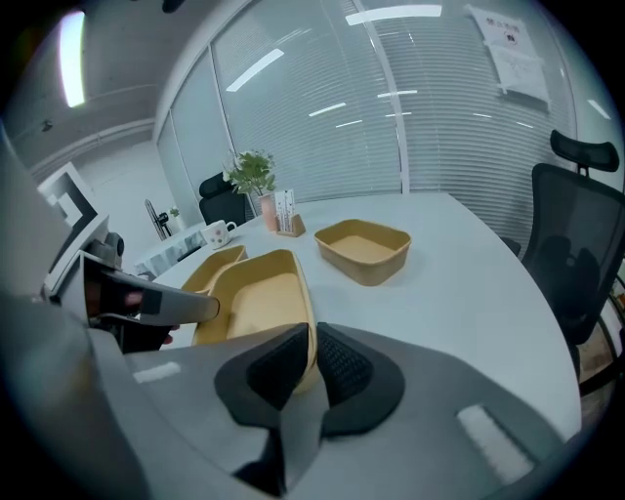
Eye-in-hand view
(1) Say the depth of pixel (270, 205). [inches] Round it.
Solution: 20
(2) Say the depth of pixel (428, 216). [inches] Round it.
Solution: 14
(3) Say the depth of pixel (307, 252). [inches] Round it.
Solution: 13
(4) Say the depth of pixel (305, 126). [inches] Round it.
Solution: 26
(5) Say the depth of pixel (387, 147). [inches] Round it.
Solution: 22
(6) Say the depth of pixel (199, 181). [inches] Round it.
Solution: 53
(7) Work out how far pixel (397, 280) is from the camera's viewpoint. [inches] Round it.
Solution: 8
